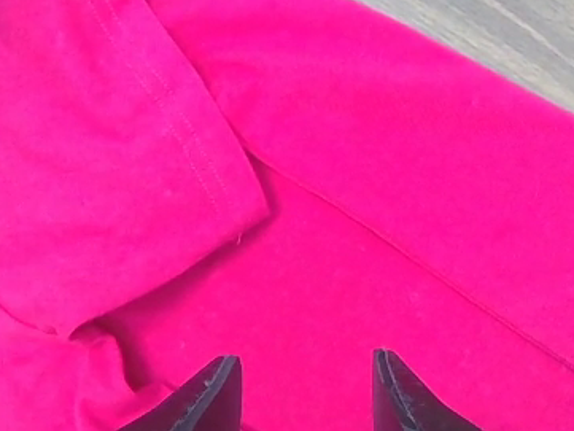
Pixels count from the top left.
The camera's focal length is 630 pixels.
In the approach direction, what's the distance between the fingertips and the fabric near (123,155)? Tell me briefly.
=> I'd say 13.8 cm.
so is the fabric near (123,155) left of the tool tip or what
=> yes
